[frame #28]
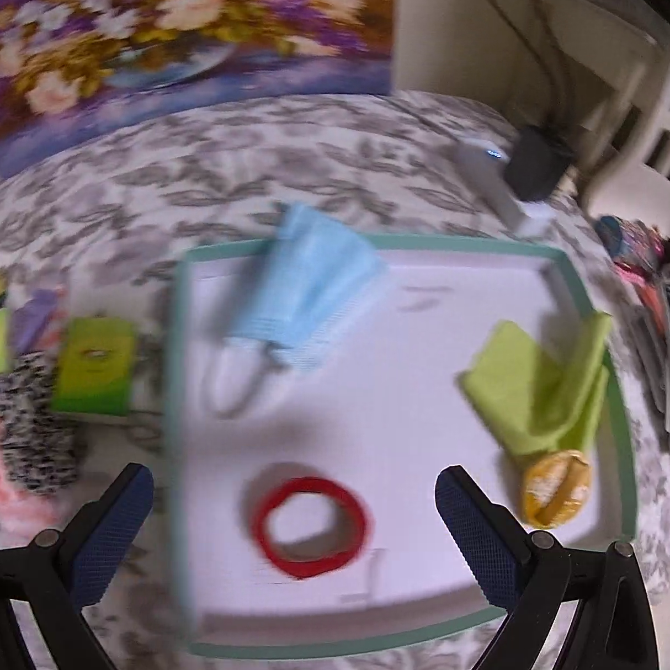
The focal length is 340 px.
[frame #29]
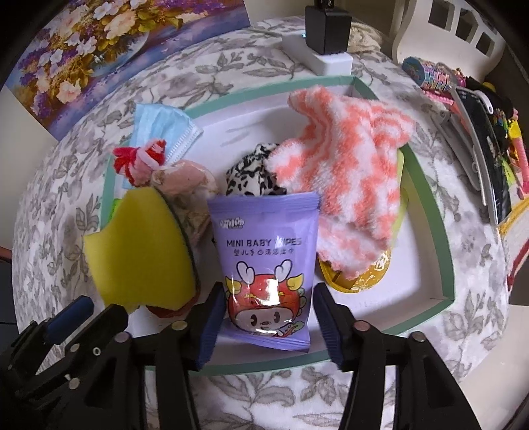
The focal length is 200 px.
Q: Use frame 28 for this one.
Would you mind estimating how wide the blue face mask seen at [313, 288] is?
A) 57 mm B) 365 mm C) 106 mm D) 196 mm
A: A) 57 mm
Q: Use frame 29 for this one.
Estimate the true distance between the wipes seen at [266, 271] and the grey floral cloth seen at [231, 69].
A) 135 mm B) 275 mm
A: B) 275 mm
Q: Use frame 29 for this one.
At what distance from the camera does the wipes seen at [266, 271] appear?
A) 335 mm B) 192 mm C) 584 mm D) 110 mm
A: D) 110 mm
